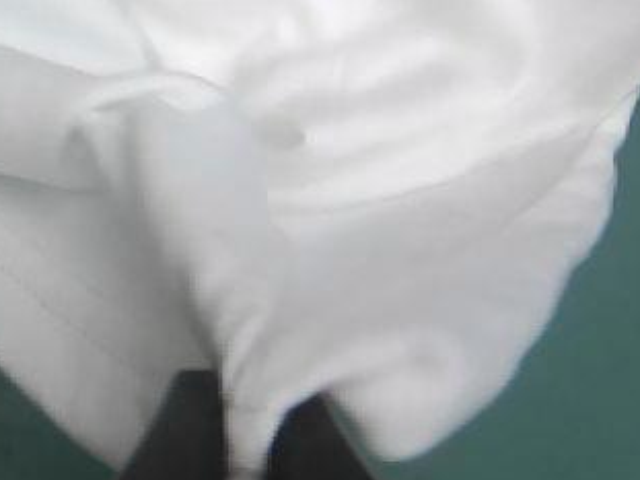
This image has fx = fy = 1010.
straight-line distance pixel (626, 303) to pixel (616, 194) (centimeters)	3
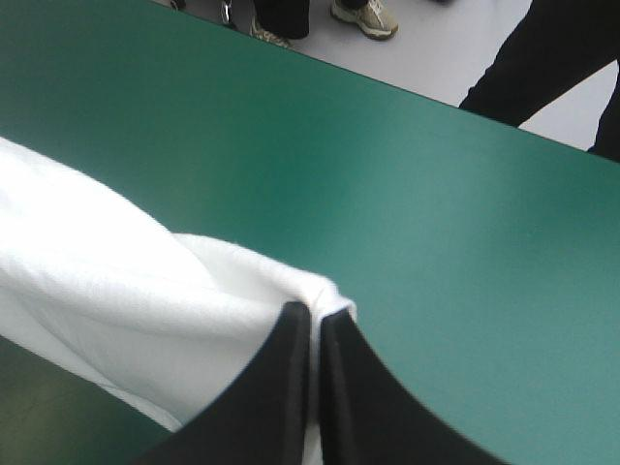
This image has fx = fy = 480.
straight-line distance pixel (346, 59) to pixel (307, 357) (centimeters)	181
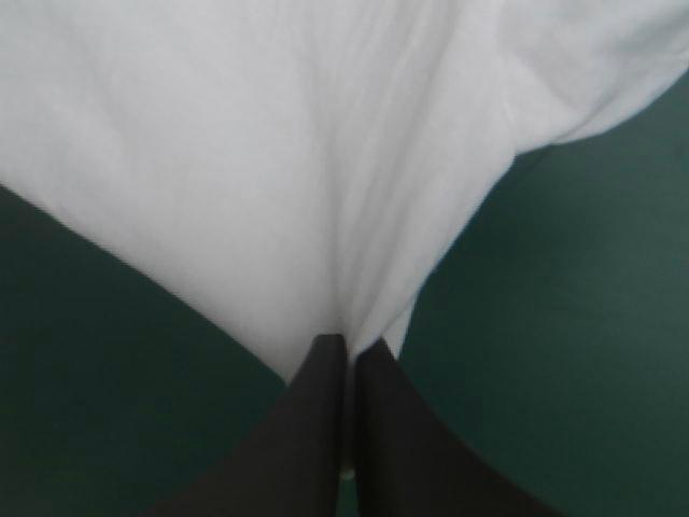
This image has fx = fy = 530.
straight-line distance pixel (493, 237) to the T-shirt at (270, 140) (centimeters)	8
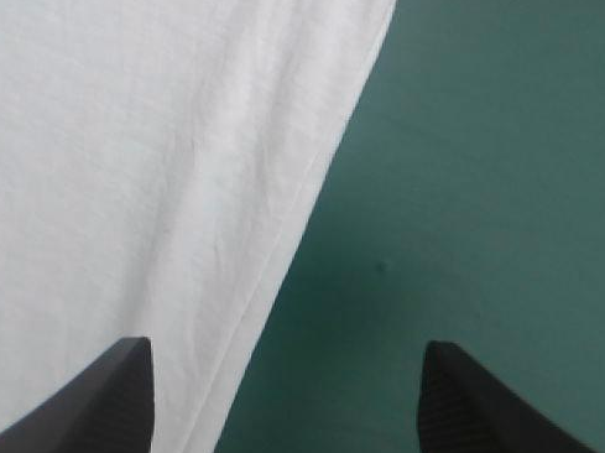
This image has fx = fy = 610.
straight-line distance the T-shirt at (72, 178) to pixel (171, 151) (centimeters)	4
